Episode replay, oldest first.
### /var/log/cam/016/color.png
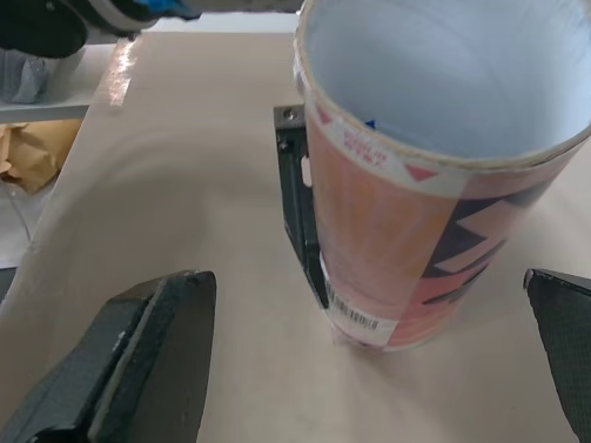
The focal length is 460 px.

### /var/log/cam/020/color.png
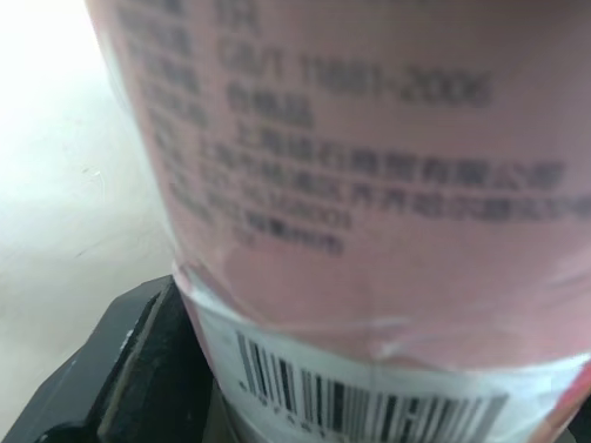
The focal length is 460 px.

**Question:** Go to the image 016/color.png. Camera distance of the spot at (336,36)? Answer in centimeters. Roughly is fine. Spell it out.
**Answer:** Twelve centimetres.

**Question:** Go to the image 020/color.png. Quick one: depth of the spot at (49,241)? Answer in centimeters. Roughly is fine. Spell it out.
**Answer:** Thirteen centimetres.

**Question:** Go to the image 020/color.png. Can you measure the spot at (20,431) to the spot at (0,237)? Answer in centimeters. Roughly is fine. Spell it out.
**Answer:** Nine centimetres.

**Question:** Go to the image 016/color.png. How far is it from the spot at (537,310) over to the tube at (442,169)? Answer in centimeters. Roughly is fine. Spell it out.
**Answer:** Four centimetres.

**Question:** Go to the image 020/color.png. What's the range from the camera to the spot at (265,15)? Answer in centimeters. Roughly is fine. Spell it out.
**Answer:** Four centimetres.

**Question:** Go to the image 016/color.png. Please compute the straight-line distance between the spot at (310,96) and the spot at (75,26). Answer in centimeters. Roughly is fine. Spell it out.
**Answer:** Twenty-two centimetres.

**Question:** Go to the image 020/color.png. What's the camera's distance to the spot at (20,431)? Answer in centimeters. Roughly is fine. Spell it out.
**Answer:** Six centimetres.

